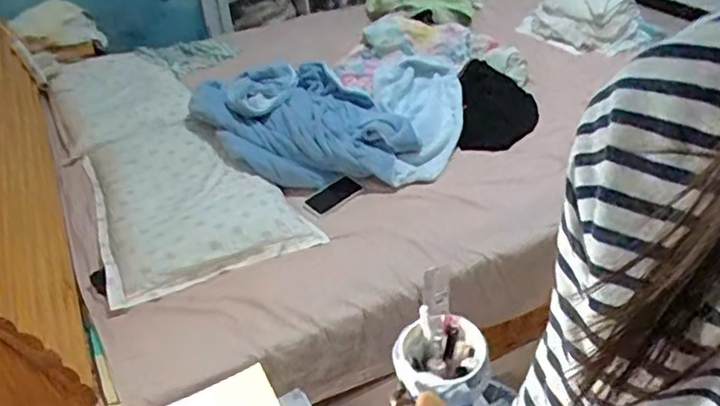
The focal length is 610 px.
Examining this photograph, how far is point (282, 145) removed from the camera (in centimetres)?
165.3

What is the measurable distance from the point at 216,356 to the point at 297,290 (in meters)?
0.231

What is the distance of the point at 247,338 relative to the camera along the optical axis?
1.243 m

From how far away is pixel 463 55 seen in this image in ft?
6.909

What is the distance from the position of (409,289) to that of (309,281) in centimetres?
22.7

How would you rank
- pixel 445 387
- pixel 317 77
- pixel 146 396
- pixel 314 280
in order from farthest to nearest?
pixel 317 77 > pixel 314 280 > pixel 146 396 > pixel 445 387

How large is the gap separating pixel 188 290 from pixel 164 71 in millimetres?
1182

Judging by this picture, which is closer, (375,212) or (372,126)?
(375,212)

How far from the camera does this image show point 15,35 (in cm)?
210.3

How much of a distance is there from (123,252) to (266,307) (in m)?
0.332

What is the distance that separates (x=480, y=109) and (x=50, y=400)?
1.376m

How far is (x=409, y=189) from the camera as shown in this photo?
5.344 feet

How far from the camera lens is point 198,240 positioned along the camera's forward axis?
1.386 meters

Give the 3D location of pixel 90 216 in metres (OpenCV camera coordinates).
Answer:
(-0.727, 0.038, 1.655)

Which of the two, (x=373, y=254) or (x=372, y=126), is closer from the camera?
(x=373, y=254)

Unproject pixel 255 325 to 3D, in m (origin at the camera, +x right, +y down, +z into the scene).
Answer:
(-0.215, 0.253, 1.268)

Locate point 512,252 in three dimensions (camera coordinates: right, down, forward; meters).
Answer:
(0.369, 0.120, 1.478)

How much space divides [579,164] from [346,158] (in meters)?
1.393

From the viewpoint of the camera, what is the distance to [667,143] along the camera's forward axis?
22.6 cm

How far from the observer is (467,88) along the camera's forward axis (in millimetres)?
1932

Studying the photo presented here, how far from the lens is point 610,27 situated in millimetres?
2268

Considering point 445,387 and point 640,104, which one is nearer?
point 640,104

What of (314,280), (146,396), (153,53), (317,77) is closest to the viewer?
(146,396)
